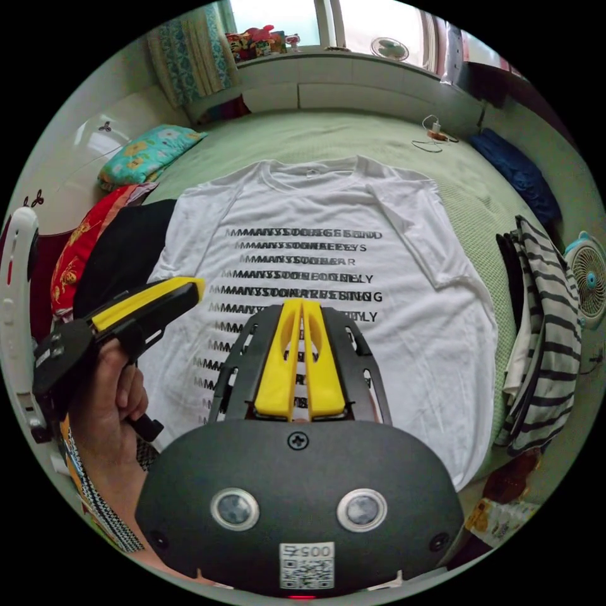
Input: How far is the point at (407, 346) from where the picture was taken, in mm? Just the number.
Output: 208
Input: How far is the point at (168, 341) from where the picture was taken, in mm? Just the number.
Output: 243
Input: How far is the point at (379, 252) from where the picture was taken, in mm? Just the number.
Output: 260
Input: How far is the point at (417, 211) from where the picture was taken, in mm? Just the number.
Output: 281
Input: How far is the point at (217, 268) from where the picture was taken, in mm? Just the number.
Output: 274
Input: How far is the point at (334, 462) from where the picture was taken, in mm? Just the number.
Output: 39
